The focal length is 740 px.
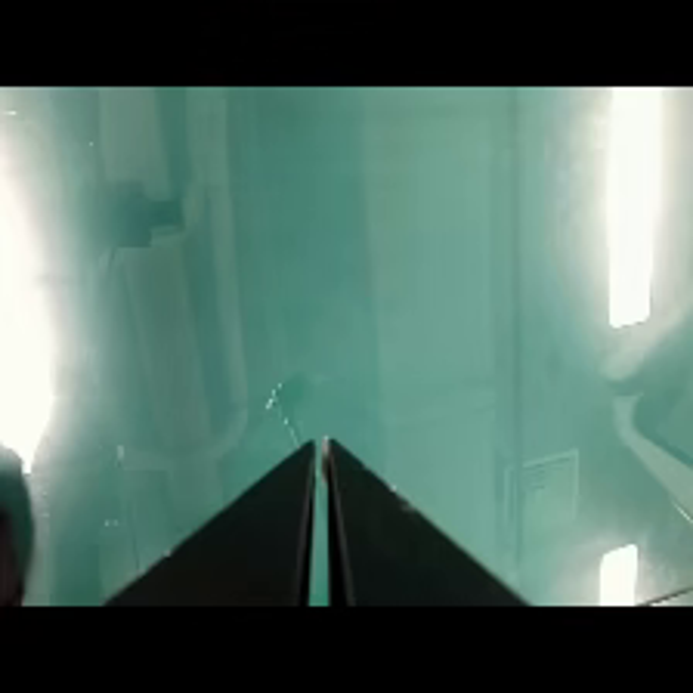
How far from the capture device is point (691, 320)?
0.478 m
